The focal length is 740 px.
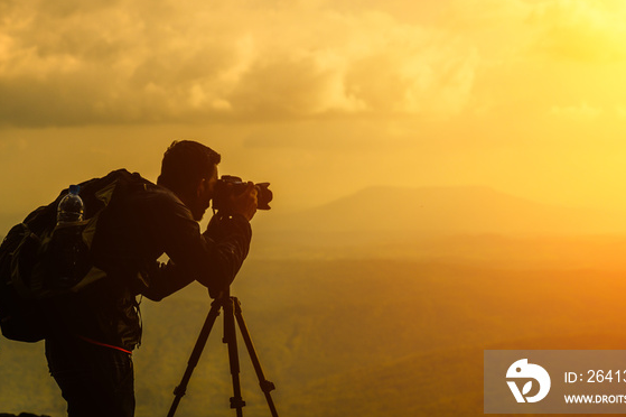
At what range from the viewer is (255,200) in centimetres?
506

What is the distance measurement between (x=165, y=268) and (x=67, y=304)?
997 mm

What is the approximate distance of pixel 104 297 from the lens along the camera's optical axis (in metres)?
4.08

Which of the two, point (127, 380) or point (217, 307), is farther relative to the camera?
point (217, 307)

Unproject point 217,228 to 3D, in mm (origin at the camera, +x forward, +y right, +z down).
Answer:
(4806, -622, 128)

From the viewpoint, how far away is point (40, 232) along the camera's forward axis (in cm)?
420

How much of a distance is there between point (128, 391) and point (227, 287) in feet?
3.22

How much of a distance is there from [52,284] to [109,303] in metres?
0.33

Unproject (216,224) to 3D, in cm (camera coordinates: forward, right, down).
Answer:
(486, -64, 11)

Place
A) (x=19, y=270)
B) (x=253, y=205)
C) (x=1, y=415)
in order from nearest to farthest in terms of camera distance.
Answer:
(x=19, y=270) < (x=253, y=205) < (x=1, y=415)

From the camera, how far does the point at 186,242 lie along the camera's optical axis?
13.1ft

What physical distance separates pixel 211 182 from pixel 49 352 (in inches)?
53.4

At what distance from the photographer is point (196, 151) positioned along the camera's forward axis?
14.6 feet

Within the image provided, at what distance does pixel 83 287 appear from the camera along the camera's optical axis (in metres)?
3.96

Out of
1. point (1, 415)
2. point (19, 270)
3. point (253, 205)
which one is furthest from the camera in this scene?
point (1, 415)

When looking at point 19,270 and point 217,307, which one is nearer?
point 19,270

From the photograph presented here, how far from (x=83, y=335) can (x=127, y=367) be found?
35cm

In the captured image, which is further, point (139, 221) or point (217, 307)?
point (217, 307)

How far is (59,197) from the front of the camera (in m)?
4.20

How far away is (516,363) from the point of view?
664 inches

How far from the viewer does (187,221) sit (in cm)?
401

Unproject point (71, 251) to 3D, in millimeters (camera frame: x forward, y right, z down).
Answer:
(3947, -1300, 232)

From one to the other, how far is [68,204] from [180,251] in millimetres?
670
